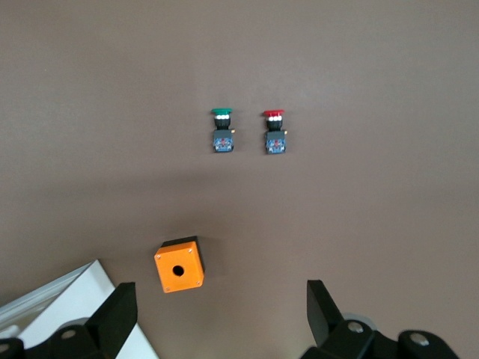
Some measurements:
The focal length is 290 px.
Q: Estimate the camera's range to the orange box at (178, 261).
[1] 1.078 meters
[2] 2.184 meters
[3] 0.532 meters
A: 3
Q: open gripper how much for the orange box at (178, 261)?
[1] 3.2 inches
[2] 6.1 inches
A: 1
